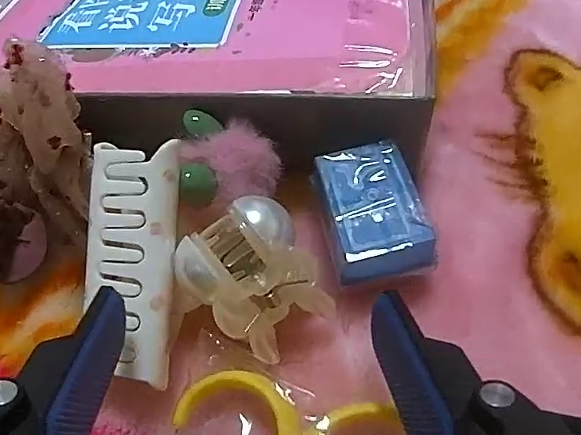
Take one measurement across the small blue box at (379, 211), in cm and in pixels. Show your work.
Actual size ≈ 2.9 cm
Opposite edges: (327, 224), (420, 202)
Size in the image = √((420 - 327)² + (224 - 202)²) = 96 px
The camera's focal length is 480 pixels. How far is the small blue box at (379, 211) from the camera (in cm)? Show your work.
Distance = focal length × actual size / size in the image = 480 × 2.9 / 96 = 14.5 cm
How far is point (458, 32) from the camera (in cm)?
23.0
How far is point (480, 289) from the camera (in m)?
0.14
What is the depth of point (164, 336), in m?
0.13
